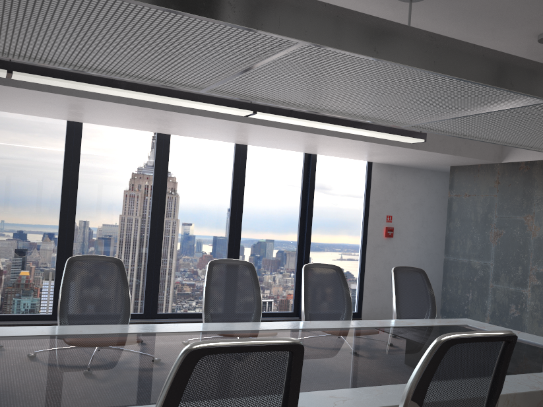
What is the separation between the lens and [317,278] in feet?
16.2

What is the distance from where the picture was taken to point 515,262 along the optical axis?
7785mm

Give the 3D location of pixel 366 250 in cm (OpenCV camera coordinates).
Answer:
(153, 77, 941)

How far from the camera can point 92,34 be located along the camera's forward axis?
109 inches

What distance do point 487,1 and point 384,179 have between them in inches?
200

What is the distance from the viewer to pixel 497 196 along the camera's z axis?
8.15m

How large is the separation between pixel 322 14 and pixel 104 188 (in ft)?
18.5

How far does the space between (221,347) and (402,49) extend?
5.87 feet

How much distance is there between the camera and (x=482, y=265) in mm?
8290

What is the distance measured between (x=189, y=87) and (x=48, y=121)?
14.0ft

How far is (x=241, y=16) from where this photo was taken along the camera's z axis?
7.93 feet

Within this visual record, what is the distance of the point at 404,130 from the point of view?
6.03 meters

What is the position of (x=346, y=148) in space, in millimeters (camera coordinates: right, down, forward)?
(998, -741, 7820)

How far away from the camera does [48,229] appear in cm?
734

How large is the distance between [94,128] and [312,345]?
5053 mm

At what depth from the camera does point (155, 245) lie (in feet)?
26.0

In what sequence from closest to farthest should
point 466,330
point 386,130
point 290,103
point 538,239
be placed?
point 290,103, point 466,330, point 386,130, point 538,239

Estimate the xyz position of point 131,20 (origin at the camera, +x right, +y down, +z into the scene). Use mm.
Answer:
(-594, -779, 2511)

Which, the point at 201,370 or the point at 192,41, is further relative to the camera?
the point at 192,41

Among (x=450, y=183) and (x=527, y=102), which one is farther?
(x=450, y=183)

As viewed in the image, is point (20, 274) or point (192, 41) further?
point (20, 274)

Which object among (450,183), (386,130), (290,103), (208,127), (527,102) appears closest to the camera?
(527,102)

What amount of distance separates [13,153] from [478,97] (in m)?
5.74
